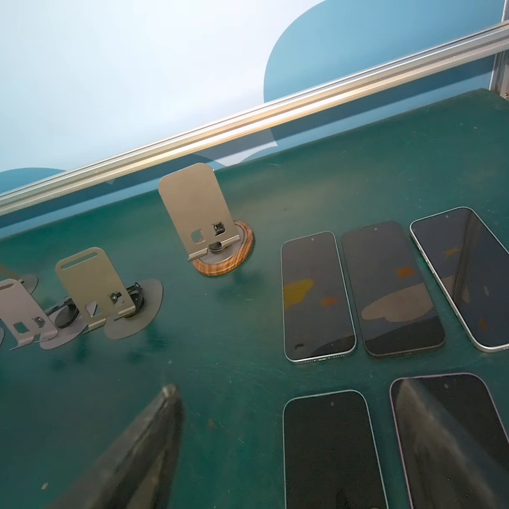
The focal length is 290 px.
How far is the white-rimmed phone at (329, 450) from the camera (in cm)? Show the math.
True size ≈ 7.0 cm
Endpoints: (284, 451), (376, 449)
Size in the image = √((376 − 284)² + (451 − 449)²) = 92 px
Distance = focal length × true size / size in the image = 290 × 7.0 / 92 = 22.1 cm
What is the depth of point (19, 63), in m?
0.462
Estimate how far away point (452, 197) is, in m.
0.356
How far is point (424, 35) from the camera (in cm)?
46.3
